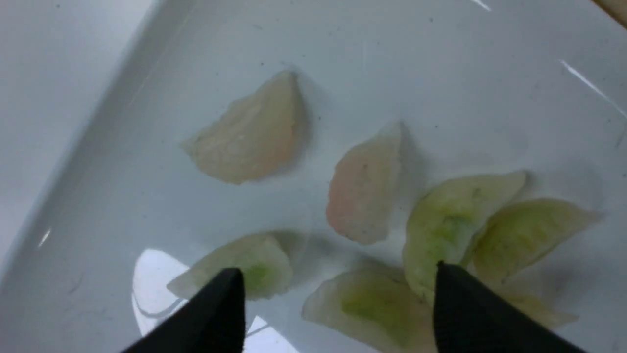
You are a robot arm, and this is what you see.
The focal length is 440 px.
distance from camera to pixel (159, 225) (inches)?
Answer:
7.1 in
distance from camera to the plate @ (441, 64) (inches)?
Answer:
6.1 in
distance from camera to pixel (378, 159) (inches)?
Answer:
6.3 in
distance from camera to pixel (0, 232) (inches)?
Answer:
7.5 in
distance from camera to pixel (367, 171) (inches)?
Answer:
6.4 in
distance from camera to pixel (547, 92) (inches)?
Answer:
6.0 in
